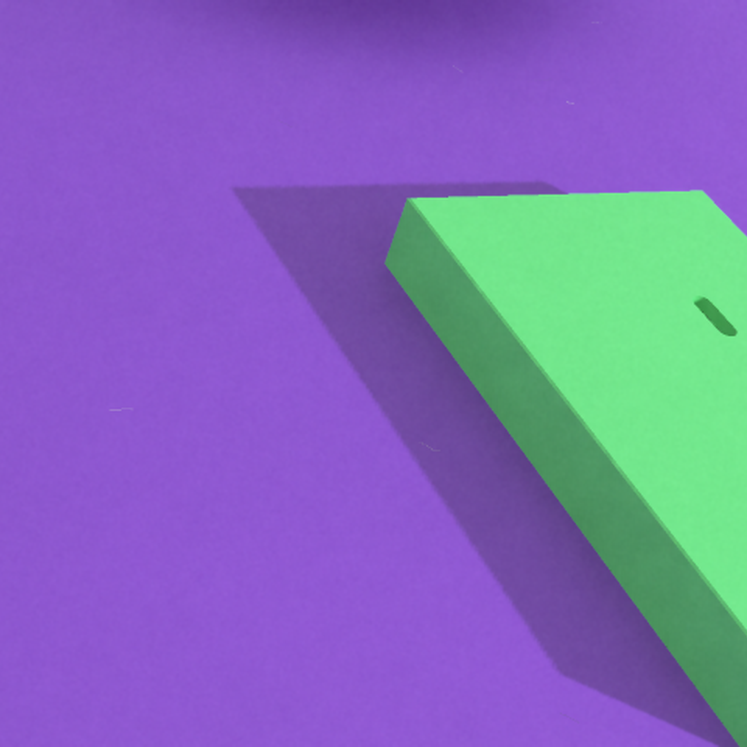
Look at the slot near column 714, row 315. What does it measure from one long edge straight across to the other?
Roughly 0.005 m.
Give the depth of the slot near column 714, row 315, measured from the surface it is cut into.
Roughly 0.004 m.
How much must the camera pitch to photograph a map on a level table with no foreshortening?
Roughly 54 deg.
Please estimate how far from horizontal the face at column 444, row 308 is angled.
Roughly 90 deg.
